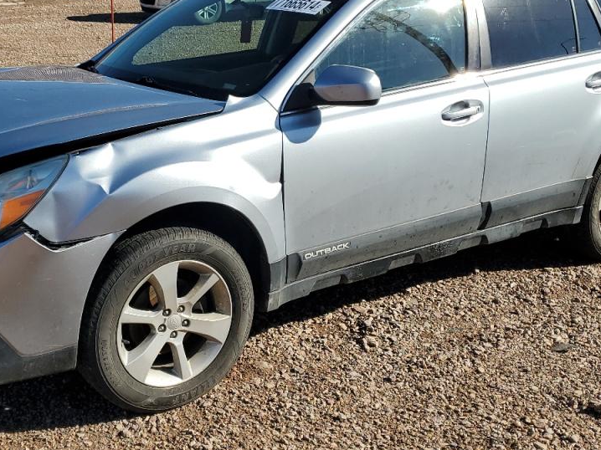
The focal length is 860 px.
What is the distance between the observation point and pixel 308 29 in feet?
13.2

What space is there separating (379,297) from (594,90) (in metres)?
1.66

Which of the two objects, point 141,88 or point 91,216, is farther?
point 141,88

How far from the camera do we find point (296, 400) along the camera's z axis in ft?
12.2

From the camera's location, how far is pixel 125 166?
10.6 ft

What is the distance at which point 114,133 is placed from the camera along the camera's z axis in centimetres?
329

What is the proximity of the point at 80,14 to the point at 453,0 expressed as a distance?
16.6m

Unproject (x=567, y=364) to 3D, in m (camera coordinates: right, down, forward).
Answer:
(1.26, 0.66, 4.17)

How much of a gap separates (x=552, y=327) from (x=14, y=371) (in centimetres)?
277

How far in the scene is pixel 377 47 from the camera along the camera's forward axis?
409 centimetres

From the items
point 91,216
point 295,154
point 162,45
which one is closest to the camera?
point 91,216

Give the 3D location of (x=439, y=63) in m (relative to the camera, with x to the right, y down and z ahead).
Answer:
(0.68, -0.80, 4.30)

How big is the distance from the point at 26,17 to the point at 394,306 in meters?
16.2

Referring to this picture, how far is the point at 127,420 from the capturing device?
11.5ft

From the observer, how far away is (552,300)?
490cm

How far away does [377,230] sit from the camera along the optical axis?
161 inches

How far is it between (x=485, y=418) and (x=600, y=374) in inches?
29.7

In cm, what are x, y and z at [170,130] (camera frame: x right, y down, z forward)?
(-52, -38, 340)

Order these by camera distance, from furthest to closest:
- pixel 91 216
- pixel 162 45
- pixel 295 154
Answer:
1. pixel 162 45
2. pixel 295 154
3. pixel 91 216

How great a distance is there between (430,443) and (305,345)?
0.96 metres

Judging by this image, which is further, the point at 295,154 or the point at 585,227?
the point at 585,227

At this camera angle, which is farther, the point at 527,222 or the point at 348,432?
the point at 527,222

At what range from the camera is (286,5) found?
4263mm
